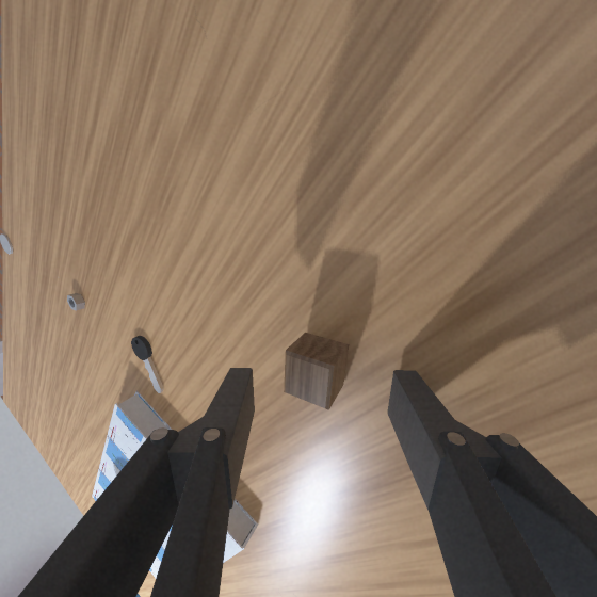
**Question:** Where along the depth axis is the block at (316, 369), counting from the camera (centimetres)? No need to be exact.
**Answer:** ~11cm

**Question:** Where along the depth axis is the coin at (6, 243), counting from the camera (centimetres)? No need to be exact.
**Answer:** ~27cm

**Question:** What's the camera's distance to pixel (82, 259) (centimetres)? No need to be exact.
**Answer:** ~21cm

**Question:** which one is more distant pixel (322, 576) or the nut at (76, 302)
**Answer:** The nut at (76, 302)

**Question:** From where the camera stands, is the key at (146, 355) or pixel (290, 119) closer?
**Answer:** Pixel (290, 119)

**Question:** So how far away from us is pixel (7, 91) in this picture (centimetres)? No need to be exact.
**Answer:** ~19cm

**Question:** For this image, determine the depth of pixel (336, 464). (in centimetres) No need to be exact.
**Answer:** ~15cm

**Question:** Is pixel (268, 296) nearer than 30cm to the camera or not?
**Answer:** Yes

